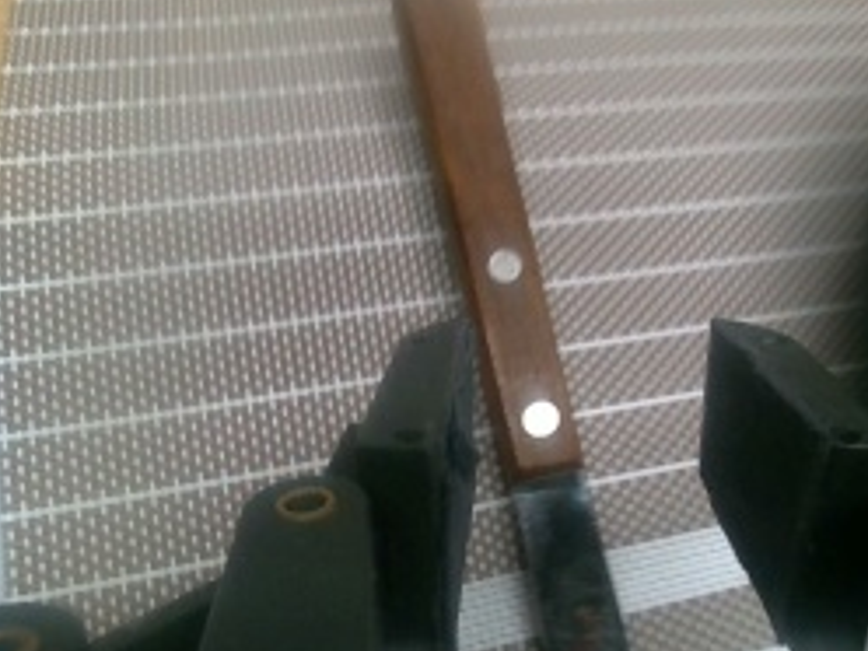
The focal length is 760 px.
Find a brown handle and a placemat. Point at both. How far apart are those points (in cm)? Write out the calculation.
Brown handle: pixel (439, 19), depth ~ 14.6 cm
Placemat: pixel (218, 257), depth ~ 13.7 cm
Difference across the image ~ 6.1 cm
Depth difference = 14.6 - 13.7 = 0.9 cm
Distance = sqrt(difference across the image**2 + depth difference**2) = sqrt(6.1**2 + 0.9**2) = 6.2 cm
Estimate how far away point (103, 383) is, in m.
0.128
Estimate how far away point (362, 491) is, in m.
0.075
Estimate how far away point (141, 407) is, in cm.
12.8
